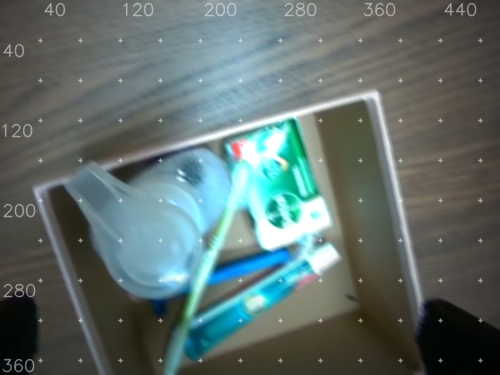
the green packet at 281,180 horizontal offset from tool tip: 3.6 cm to the right
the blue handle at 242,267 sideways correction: 0.9 cm to the right
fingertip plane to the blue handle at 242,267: 17.1 cm
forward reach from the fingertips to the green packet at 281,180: 18.2 cm
